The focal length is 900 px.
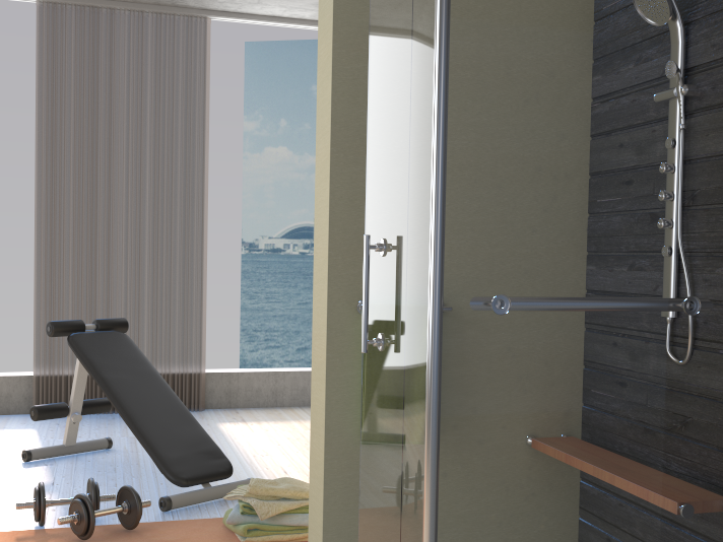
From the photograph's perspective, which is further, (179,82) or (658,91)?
(179,82)

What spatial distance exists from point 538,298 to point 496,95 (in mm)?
456

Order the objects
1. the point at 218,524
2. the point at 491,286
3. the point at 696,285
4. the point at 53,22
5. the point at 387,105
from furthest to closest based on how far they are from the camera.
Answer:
the point at 53,22 > the point at 218,524 > the point at 387,105 > the point at 696,285 > the point at 491,286

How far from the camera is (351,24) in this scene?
2741 mm

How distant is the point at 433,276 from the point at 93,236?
15.1ft

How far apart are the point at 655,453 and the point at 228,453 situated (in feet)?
10.8

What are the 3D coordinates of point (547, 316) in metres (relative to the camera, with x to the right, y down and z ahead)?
(0.42, 0.10, 2.00)

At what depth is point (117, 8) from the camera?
20.0 ft

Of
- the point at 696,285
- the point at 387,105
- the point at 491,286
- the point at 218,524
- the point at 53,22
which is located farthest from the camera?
the point at 53,22

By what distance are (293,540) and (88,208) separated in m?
3.37

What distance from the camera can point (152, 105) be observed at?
243 inches

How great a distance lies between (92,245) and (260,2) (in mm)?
1962

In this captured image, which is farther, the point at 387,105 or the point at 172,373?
the point at 172,373

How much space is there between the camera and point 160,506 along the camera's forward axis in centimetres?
384

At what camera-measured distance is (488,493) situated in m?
1.98

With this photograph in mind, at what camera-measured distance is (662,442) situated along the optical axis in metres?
2.09

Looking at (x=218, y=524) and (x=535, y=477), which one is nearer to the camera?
(x=535, y=477)

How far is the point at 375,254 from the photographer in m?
2.35

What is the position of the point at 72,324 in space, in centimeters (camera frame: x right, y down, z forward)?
(-147, 27, 463)

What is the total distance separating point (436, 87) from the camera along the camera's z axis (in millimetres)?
1927

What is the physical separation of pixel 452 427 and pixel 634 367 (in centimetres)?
46

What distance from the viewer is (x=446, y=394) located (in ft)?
6.37

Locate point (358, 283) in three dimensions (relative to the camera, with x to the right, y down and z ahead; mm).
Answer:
(-7, 39, 2764)
